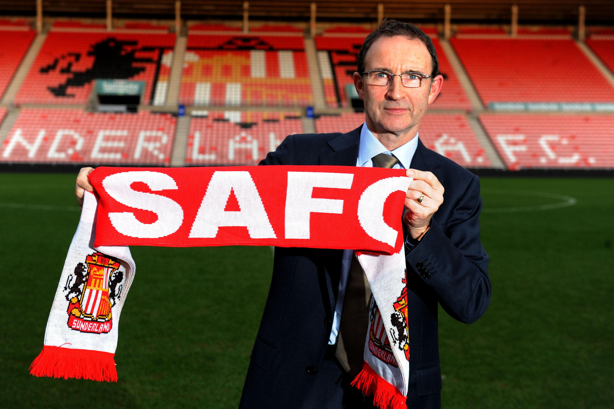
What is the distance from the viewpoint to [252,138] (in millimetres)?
23016

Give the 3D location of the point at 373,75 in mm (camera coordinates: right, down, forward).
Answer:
(188, -365, 1498)

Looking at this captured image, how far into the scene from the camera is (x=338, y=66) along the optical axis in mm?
27109

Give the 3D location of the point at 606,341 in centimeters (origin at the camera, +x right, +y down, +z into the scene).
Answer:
(223, 102, 395)

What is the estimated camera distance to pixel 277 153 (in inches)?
67.0

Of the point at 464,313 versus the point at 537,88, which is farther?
the point at 537,88

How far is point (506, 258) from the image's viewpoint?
665cm

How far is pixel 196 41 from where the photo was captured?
92.4ft

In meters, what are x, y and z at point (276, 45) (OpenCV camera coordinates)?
(-1.60, -8.47, 28.19)

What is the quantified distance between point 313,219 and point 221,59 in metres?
27.0

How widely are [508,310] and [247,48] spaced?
25.4 meters

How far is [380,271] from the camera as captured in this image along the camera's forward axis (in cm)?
146

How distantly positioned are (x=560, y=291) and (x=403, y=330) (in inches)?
176

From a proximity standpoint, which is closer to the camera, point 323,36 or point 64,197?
point 64,197

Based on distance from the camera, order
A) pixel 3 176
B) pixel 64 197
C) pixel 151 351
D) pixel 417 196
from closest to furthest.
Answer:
pixel 417 196
pixel 151 351
pixel 64 197
pixel 3 176

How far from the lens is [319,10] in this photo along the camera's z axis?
93.5 feet

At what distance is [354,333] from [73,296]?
85 cm

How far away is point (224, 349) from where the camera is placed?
12.2 feet

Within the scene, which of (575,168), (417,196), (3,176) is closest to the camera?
(417,196)

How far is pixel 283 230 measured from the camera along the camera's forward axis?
62.8 inches

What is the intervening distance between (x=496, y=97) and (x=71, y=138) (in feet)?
63.9

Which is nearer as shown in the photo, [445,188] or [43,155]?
[445,188]

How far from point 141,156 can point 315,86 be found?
30.7 ft
